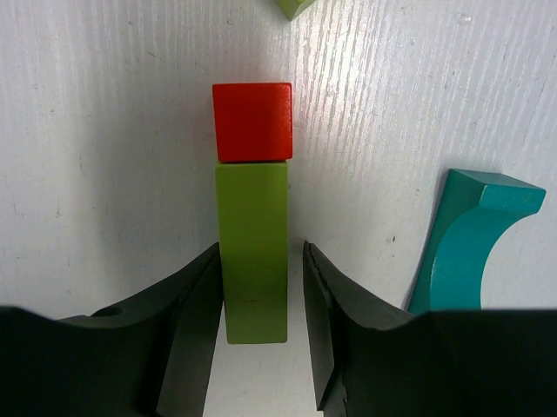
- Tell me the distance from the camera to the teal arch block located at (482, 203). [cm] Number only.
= 12.3
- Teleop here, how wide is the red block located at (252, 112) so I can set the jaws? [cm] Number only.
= 2.4
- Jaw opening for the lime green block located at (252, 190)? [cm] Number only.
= 2.4
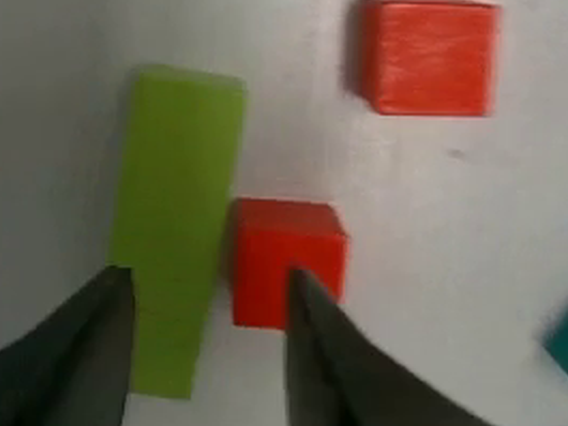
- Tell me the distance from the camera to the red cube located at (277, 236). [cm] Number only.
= 18.8
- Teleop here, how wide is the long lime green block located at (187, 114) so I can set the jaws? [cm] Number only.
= 2.4
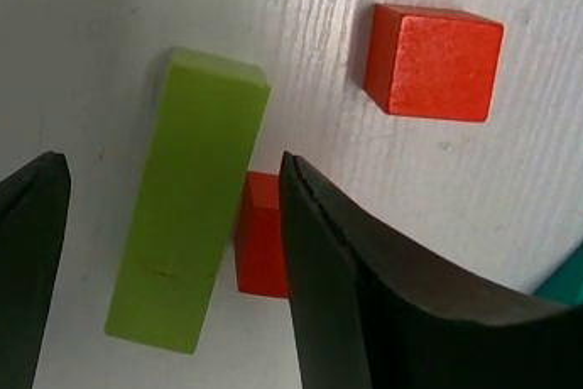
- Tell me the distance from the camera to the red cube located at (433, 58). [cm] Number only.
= 15.6
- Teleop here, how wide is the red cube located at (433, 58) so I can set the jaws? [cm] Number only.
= 3.1
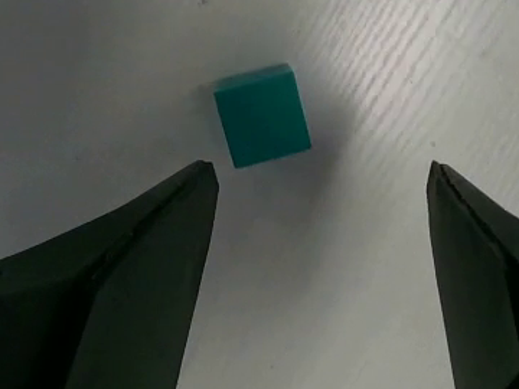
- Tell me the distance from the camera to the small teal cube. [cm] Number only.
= 17.8
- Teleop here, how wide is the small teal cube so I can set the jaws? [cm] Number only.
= 2.6
